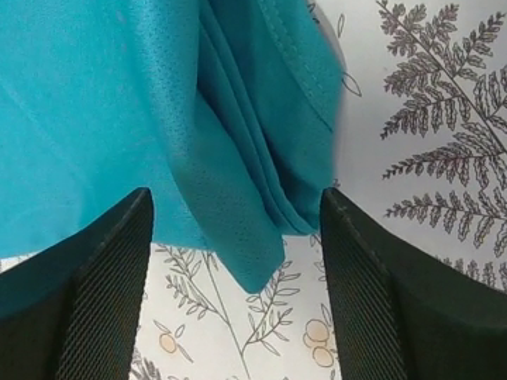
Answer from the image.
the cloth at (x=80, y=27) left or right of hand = left
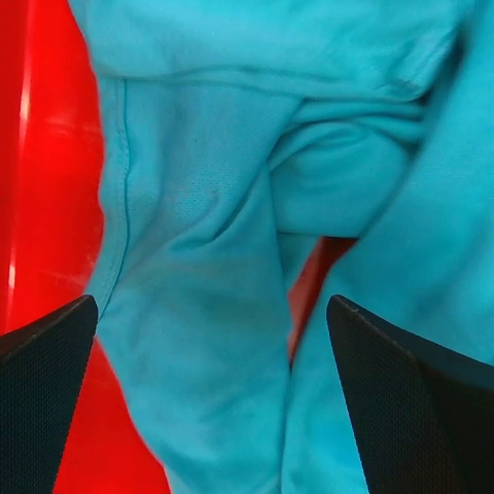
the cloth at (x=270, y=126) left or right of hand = right
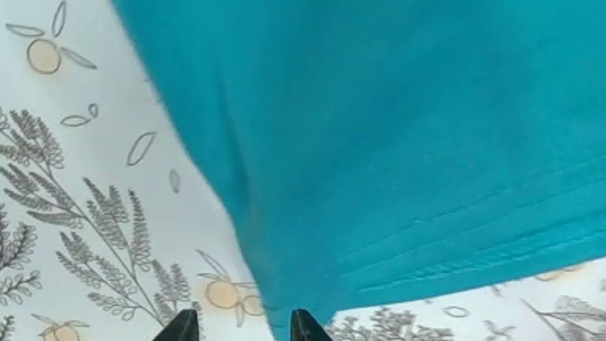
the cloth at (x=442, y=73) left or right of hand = right
